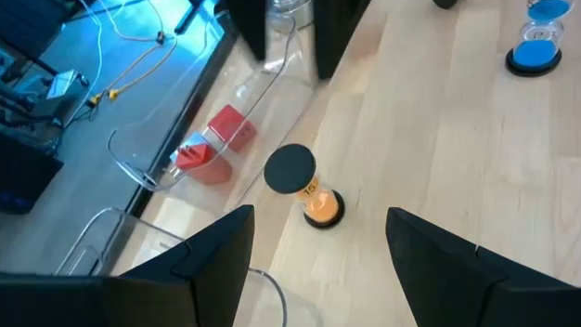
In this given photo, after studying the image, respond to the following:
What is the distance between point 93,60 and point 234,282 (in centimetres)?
382.6

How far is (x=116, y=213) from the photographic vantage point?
1.365 feet

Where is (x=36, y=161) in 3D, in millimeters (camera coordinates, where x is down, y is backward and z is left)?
(-17, -2246, 1913)

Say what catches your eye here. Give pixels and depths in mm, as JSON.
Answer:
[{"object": "orange-sand hourglass", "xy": [311, 196], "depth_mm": 267}]

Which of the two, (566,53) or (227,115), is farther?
(227,115)

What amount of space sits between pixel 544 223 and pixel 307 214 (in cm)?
20.1

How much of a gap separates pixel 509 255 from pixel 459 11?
0.318 m

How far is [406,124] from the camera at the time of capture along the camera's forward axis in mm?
345

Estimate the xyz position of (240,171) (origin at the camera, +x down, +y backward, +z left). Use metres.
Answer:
(0.011, -0.412, 0.068)

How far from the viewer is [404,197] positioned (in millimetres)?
304

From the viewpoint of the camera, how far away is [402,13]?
43.8cm

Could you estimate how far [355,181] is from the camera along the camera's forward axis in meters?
0.335

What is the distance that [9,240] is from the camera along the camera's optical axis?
2121mm

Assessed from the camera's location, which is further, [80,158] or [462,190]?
[80,158]

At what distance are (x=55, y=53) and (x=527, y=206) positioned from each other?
15.810ft

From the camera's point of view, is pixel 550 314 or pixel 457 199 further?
pixel 457 199

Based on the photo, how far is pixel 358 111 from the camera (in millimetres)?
382

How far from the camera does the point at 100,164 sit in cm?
214.4
